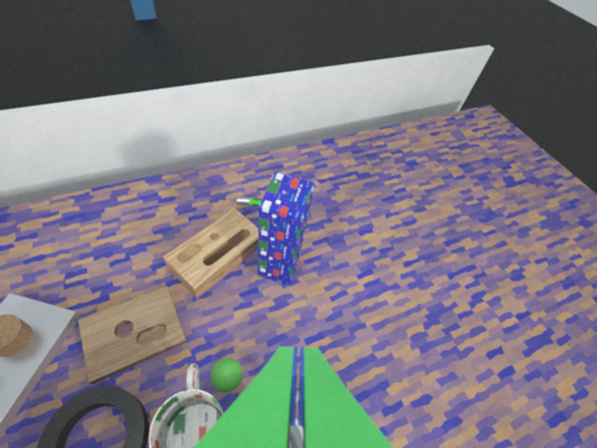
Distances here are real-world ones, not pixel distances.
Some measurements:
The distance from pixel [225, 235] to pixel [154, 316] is 6.4 inches.
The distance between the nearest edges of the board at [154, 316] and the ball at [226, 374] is 2.4 inches.
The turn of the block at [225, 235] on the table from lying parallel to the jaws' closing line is 49 deg.
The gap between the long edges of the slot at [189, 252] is 0.9 inches.
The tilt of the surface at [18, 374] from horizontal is 0 deg.
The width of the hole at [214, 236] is 0.6 inches.
